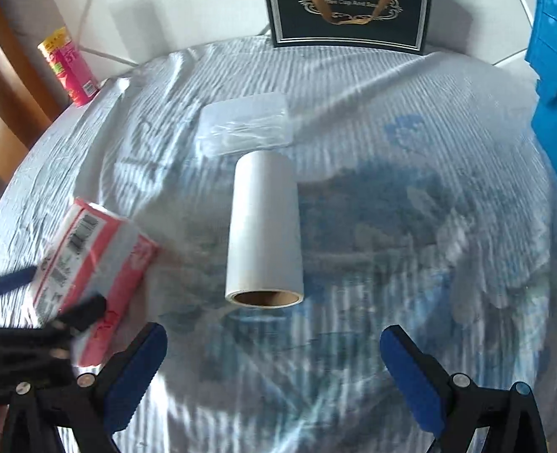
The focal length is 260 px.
camera proximity the white roll at 266,228 vs the surface at 471,201: the white roll at 266,228
farther from viewpoint the surface at 174,40 vs the surface at 186,268: the surface at 174,40
estimated 3D distance, the surface at 174,40 to the white roll at 266,228: 564 millimetres
the surface at 186,268 distance from the surface at 471,201: 255 millimetres
the surface at 357,306 z distance from camera: 159 millimetres
distant one of the surface at 377,233, the surface at 173,98: the surface at 173,98
